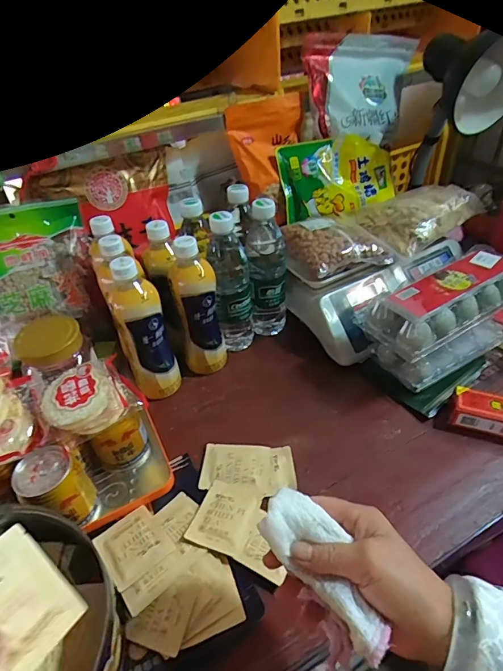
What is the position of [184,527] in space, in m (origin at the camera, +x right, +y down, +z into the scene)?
(-0.069, 0.198, 0.424)

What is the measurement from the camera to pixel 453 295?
0.490 meters

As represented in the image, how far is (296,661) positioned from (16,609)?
0.781ft

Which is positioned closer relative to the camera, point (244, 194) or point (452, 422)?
point (452, 422)

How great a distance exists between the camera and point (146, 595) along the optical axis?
0.374 m

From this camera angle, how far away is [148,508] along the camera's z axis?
1.504 feet

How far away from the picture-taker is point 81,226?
612 mm

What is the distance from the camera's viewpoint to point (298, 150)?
0.668m

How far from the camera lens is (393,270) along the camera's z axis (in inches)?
23.72

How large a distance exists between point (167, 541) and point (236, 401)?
0.662 ft

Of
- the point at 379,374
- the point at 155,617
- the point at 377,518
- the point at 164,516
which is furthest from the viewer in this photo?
the point at 379,374

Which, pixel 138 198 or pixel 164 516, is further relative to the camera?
pixel 138 198

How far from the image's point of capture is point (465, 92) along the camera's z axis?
23.72 inches

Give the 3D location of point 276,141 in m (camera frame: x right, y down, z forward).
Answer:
(0.042, -0.320, 0.679)

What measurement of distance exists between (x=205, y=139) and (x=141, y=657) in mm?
672

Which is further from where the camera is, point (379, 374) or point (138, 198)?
point (138, 198)

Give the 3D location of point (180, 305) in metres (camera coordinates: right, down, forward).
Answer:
(-0.090, -0.038, 0.526)

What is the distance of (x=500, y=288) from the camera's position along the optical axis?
1.623 ft

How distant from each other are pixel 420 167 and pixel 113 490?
72.5 cm

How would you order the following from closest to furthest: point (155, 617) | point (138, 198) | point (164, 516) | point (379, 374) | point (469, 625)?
point (469, 625), point (155, 617), point (164, 516), point (379, 374), point (138, 198)

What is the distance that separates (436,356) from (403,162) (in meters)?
0.506

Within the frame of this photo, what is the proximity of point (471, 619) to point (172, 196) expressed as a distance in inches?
25.73

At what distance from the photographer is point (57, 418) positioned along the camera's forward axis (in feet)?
1.347
